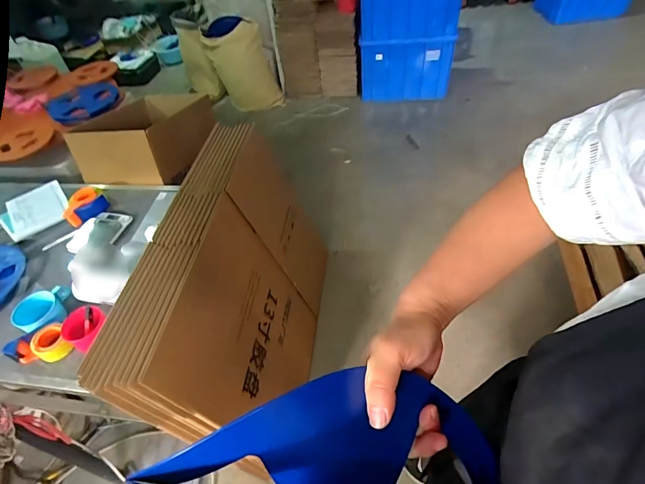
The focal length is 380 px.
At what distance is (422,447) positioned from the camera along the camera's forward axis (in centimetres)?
30.7

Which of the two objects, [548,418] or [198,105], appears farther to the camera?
[198,105]

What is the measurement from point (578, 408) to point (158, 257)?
877mm

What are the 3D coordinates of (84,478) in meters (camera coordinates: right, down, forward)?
(-0.727, 0.722, 1.161)

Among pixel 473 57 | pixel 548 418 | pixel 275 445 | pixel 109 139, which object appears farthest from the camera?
pixel 473 57

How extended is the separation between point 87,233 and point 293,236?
0.779m

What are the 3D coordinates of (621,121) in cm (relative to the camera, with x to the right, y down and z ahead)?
(18.9, -7.6, 24.5)

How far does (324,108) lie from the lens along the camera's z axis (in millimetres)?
2209

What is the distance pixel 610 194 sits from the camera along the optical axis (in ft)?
0.907

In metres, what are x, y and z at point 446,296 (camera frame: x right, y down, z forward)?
(0.107, 0.047, 0.335)

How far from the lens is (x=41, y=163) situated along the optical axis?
158.4cm

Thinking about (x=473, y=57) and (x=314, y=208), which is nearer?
(x=314, y=208)

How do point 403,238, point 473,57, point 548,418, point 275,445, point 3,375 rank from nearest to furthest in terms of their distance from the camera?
point 548,418, point 275,445, point 3,375, point 403,238, point 473,57

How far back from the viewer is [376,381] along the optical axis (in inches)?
11.06

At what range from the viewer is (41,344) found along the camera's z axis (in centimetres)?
96.8

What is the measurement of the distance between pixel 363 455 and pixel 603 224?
0.247 metres

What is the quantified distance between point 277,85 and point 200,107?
1033mm

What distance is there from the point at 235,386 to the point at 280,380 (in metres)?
0.279

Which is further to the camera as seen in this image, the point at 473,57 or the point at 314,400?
the point at 473,57

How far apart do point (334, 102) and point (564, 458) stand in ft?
7.473

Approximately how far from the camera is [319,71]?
2.257 m

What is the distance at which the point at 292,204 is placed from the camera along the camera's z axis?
1.655 metres

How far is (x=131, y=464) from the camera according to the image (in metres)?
1.162
